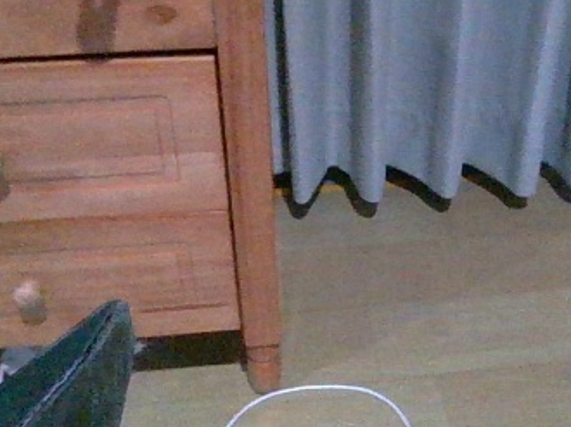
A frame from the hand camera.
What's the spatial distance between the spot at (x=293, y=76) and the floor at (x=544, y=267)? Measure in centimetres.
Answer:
approximately 46.2 cm
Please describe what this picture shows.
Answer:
The picture shows part of a wooden chest of drawers beside a greyish-blue curtain, with a white cable on a wood-look floor and a dark object in the lower left corner.
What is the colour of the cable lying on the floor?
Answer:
The cable is white.
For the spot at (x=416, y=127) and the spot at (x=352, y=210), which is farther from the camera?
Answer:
the spot at (x=352, y=210)
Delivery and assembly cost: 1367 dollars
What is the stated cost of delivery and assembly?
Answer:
1367 dollars
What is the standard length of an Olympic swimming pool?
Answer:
An Olympic swimming pool is 50 metres long.
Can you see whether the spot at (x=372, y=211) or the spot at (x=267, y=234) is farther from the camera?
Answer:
the spot at (x=372, y=211)
